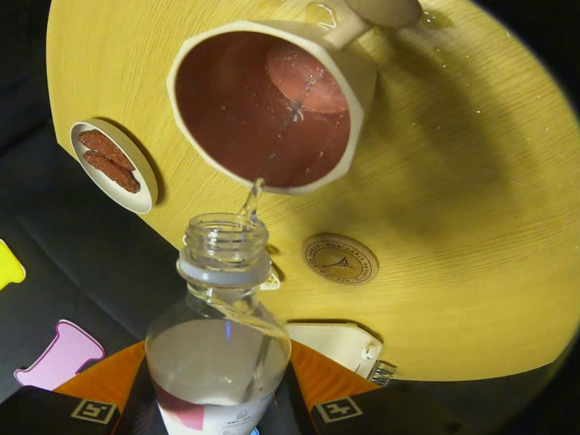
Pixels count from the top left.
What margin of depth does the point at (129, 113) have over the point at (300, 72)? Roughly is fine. 109 mm
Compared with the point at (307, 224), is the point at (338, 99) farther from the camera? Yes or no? no
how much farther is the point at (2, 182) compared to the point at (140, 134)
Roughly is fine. 131 mm
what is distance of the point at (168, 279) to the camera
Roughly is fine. 584 mm
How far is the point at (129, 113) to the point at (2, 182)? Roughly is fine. 650 mm
